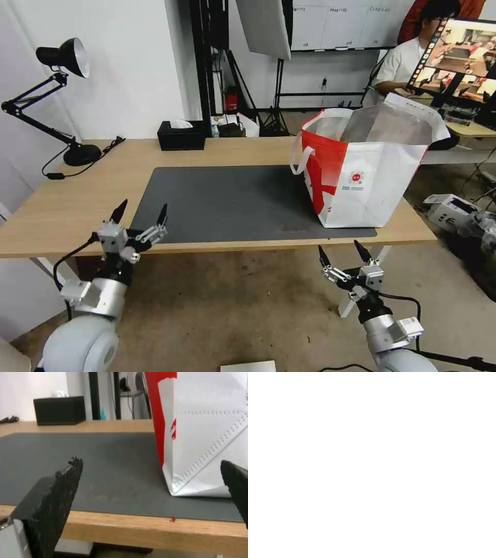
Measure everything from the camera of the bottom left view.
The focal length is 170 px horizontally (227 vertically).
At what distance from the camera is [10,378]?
951mm

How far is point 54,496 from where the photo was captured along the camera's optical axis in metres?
0.090

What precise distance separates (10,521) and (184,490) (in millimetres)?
231

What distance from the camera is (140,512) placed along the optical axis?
9.76 inches

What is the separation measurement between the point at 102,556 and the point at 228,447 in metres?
1.183

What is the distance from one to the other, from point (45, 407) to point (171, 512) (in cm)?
76.4

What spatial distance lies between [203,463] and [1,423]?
1.055 m

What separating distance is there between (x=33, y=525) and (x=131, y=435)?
527mm

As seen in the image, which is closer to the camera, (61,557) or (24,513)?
(24,513)

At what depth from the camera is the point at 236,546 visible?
19.7 centimetres

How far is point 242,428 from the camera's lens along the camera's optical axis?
0.206 meters

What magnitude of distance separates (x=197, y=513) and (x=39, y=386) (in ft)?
3.181

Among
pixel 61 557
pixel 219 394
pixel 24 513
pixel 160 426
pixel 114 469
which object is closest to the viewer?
pixel 24 513

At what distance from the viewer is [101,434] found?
2.055 ft

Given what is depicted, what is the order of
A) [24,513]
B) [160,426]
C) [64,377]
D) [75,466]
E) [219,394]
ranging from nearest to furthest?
[24,513] → [75,466] → [219,394] → [160,426] → [64,377]

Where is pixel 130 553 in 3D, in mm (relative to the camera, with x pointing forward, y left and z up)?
(1226, -51, -492)

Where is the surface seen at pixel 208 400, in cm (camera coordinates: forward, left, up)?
(21.4, -11.4, 6.6)

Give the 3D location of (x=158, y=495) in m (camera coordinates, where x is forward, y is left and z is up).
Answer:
(0.276, -0.058, -0.038)

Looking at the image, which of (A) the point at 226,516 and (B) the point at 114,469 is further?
(B) the point at 114,469

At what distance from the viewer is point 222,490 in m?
0.234

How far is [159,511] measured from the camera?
24.4 cm

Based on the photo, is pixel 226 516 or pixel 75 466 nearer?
pixel 75 466

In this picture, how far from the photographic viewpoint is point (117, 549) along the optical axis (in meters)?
1.274
